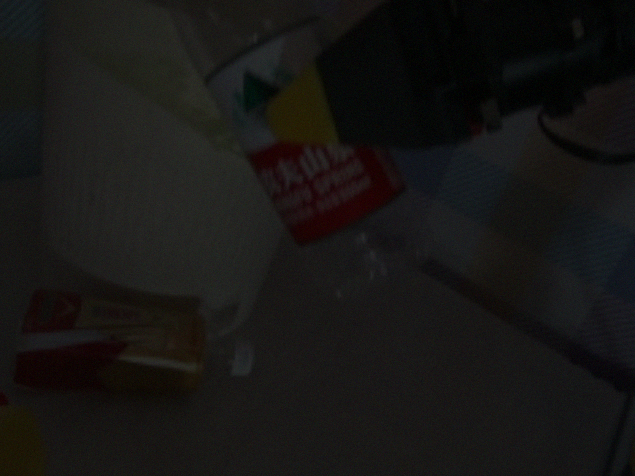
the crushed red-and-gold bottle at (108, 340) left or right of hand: left
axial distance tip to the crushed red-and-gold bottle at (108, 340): 11.3in
